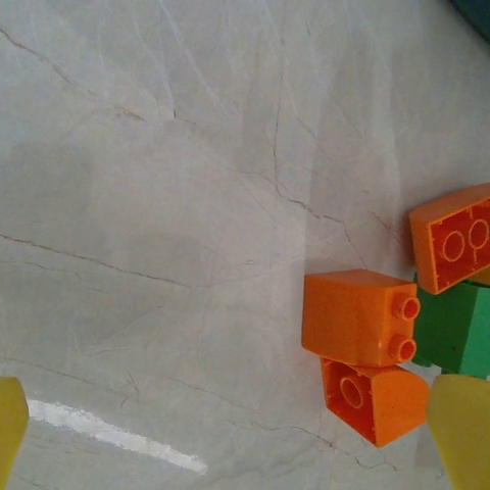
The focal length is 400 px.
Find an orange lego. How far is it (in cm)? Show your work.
Location: (466, 230)
Edge pixels: (454, 192), (487, 265)
Apparent span = √((487 − 454)² + (265 − 192)²) = 80 px
Actual span ≈ 3.6 cm
Distance from the camera = focal length × actual span ÷ apparent span = 400 × 3.6 ÷ 80 = 18.0 cm
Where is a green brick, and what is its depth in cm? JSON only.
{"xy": [466, 324], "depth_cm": 16.5}
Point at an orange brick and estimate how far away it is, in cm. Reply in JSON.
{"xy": [382, 402], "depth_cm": 14.9}
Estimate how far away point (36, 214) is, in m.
0.121
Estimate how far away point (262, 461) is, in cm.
17.0
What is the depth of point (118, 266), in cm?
13.3
